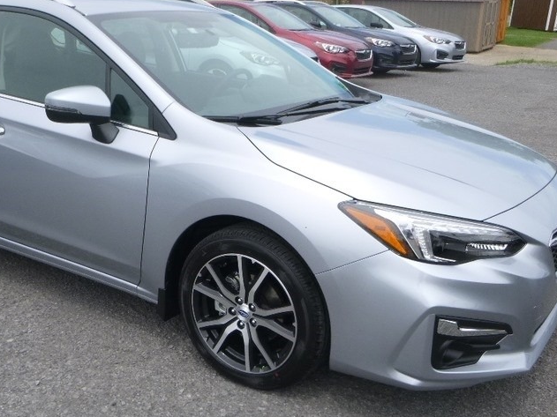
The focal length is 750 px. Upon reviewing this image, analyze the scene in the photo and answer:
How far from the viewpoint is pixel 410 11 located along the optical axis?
26852mm

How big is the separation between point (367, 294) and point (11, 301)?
2203 millimetres

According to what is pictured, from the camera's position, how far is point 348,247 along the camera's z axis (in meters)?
2.89

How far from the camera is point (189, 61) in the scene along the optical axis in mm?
3908

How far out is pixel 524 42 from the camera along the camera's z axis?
34.0m

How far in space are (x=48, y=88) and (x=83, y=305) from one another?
47.3 inches

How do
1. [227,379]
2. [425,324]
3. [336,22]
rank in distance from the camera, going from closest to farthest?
[425,324]
[227,379]
[336,22]

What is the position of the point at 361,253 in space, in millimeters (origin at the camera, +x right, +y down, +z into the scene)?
(313, 172, 2875)

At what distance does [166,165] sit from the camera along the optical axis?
3.31 metres

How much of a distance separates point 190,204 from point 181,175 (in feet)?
0.46

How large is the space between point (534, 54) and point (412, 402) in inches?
1004

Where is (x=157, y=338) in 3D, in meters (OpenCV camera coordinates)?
(-0.61, 0.66, 3.74)

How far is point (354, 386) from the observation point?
338 centimetres

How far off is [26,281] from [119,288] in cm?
100

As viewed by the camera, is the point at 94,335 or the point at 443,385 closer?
the point at 443,385

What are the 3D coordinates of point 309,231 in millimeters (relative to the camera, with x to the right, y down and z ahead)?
(119, 90, 2949)

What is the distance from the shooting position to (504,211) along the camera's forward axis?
3.06 meters

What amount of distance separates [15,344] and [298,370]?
1470 mm

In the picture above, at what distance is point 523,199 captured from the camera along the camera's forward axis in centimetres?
323

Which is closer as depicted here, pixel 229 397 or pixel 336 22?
pixel 229 397

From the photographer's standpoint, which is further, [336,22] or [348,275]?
[336,22]

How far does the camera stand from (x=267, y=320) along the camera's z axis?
3.16 meters

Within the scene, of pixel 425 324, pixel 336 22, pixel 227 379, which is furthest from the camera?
pixel 336 22
